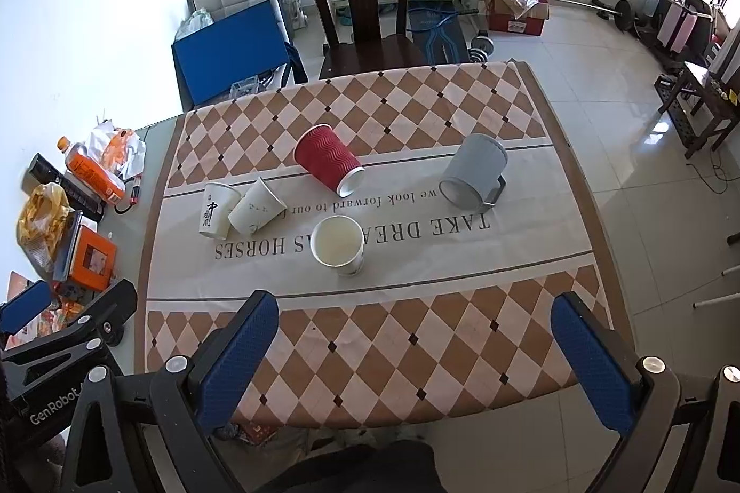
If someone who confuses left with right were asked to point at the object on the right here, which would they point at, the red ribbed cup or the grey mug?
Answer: the red ribbed cup
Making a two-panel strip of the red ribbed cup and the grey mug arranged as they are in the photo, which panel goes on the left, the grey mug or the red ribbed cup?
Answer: the red ribbed cup
